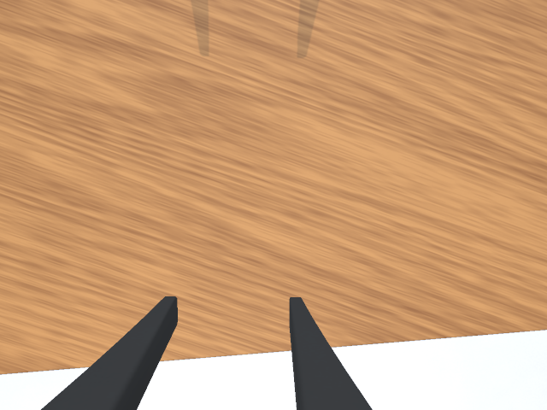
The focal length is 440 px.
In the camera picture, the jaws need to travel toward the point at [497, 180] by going up.
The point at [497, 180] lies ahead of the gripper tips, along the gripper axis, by 7.0 cm.
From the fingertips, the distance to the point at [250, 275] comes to 7.1 cm.
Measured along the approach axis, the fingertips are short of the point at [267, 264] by 7.0 cm.
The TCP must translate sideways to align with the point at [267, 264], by 0.9 cm right.
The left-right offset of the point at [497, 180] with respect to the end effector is 10.3 cm right.
